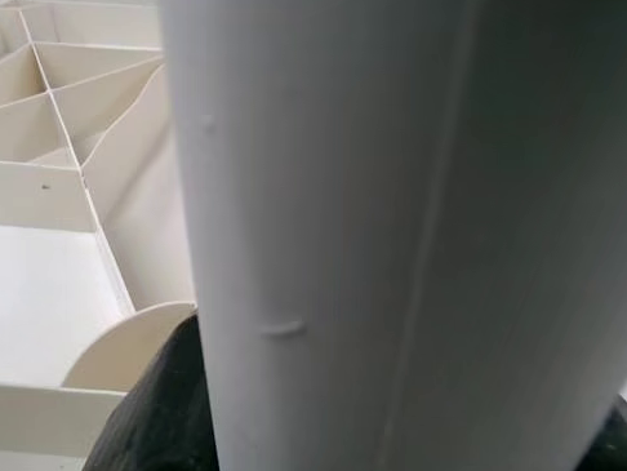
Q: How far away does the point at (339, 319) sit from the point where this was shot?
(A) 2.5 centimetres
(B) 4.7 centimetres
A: (B) 4.7 centimetres
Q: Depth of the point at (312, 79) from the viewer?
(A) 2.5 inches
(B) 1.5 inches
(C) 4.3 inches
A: (B) 1.5 inches
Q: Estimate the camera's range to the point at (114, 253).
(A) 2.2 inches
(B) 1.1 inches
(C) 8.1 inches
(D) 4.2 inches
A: (C) 8.1 inches
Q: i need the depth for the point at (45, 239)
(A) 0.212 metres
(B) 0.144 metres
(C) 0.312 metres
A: (A) 0.212 metres
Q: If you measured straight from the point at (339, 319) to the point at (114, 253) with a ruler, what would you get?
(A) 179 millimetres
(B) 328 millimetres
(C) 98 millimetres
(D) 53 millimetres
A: (A) 179 millimetres
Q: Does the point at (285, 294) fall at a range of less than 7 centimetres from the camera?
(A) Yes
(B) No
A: (A) Yes
